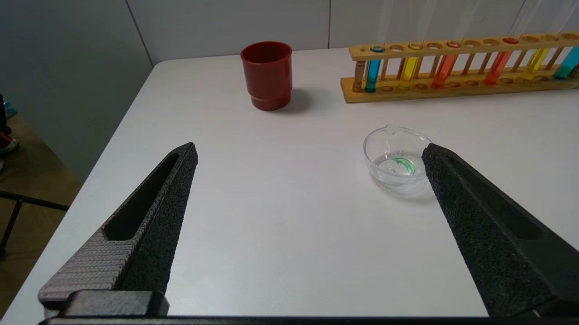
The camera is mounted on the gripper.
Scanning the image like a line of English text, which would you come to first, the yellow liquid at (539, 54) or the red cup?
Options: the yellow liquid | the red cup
the red cup
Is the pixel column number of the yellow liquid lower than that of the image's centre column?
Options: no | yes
no
